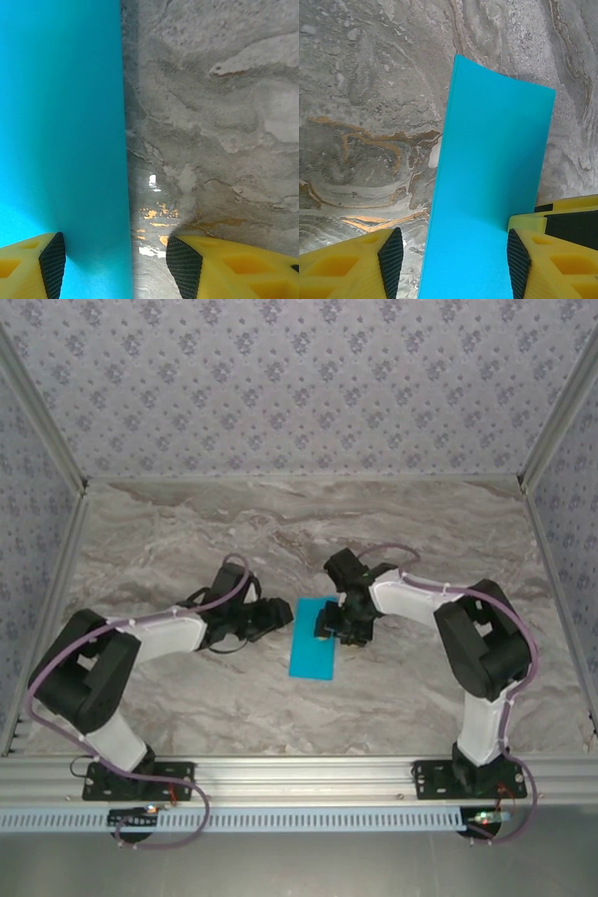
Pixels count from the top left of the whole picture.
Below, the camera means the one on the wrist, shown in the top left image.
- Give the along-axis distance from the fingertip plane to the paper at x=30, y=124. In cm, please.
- 1.2 cm
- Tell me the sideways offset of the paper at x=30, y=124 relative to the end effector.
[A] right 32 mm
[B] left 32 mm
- B
